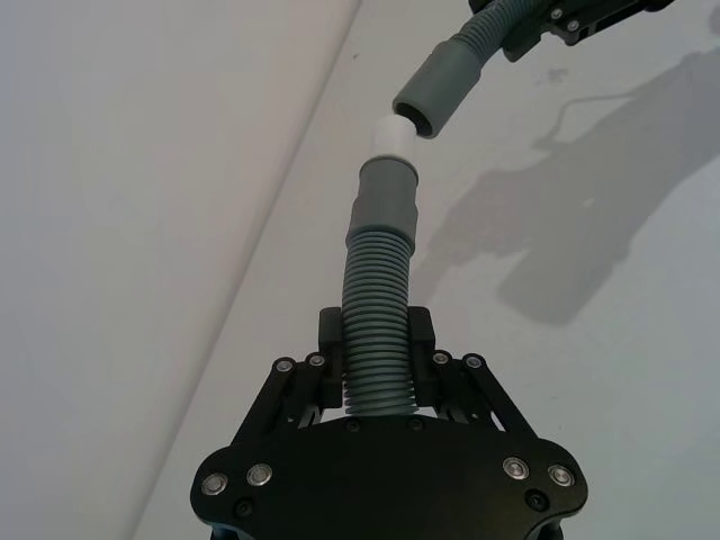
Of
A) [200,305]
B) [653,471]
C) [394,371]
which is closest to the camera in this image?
[394,371]

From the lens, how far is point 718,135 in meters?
0.30

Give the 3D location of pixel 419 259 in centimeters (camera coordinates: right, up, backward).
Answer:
(4.6, 1.0, -34.2)

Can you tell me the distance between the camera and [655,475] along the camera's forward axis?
0.701ft

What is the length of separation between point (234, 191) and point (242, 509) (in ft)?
1.33

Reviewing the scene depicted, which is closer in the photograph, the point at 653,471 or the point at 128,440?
the point at 653,471

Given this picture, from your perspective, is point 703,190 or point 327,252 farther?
point 327,252

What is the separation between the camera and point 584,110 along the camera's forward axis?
0.36 metres

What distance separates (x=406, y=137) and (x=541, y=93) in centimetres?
27.3

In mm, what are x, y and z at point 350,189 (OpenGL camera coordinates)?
(-8, 78, -420)

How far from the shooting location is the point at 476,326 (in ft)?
0.96

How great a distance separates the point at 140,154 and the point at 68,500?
10.47 inches

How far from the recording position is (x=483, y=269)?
0.32 m

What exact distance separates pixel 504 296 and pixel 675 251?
0.10m

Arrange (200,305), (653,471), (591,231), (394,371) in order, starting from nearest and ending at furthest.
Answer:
(394,371)
(653,471)
(591,231)
(200,305)

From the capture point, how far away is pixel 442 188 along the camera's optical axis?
37.3cm

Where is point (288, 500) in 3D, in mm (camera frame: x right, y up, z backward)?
(-14, -45, -87)

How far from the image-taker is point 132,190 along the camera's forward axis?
35.5 cm

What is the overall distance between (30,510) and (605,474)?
14.12 inches

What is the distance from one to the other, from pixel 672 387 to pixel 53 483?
395 mm

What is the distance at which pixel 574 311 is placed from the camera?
273 millimetres

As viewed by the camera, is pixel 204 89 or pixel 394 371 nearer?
pixel 394 371

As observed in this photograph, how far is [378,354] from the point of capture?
14.4 cm
